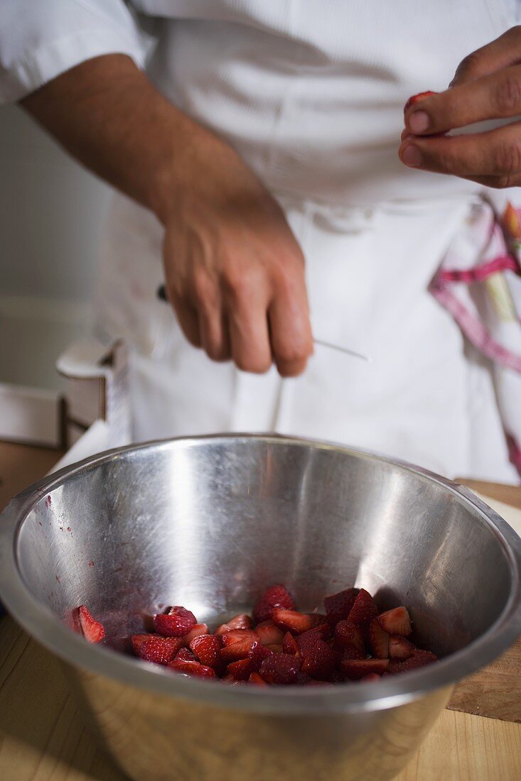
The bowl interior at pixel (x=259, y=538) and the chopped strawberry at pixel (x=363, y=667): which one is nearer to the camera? the chopped strawberry
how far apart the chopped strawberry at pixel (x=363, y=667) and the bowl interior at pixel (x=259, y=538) about 13.7 cm
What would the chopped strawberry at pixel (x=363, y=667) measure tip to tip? about 2.7 cm
